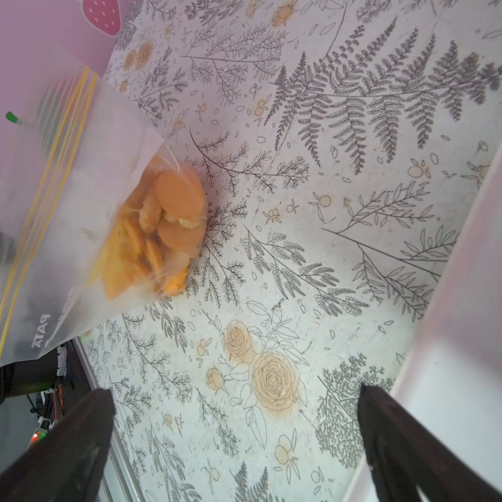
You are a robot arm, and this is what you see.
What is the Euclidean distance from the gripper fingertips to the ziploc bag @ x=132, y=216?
16 cm
